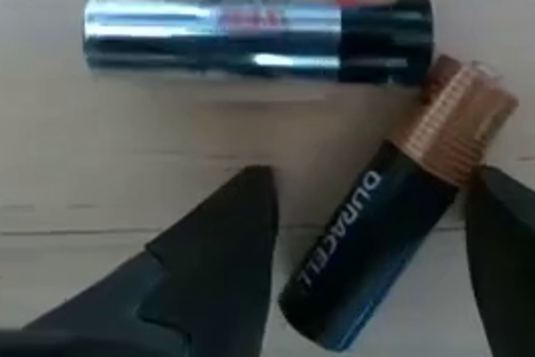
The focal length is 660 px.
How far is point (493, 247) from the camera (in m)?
0.091
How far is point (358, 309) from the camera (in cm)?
9.7
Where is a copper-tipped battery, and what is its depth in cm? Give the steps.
Location: (416, 174)
Opposite edges: (305, 336), (486, 71)
Span in pixels = sqrt((486 - 305)^2 + (336 - 71)^2) = 321 px
Physical span ≈ 4.7 cm
Distance = focal length * physical span / span in pixels = 660 * 4.7 / 321 = 9.7 cm
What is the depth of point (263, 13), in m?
0.088
